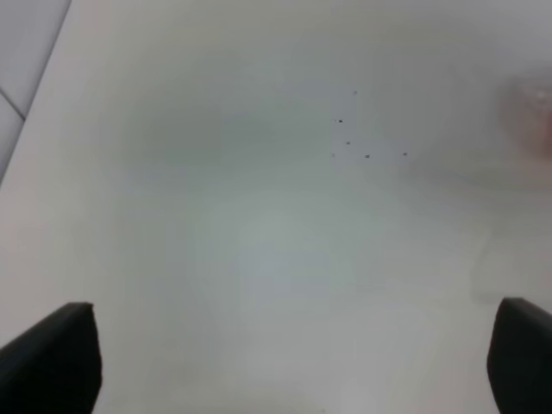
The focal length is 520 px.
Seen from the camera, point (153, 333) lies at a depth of 43.8 centimetres.
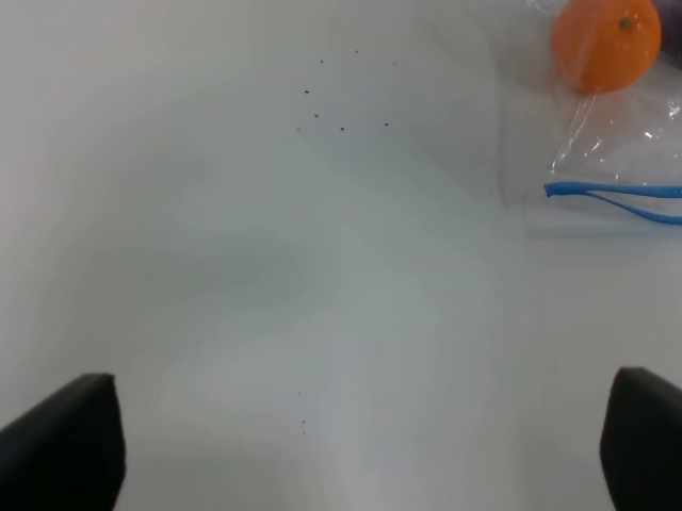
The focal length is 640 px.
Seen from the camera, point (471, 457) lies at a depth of 37.3 centimetres.
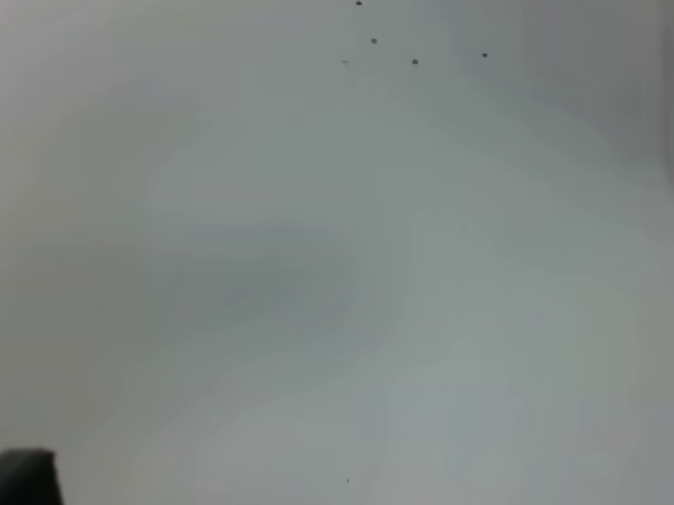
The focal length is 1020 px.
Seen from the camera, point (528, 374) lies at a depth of 41.7 centimetres.
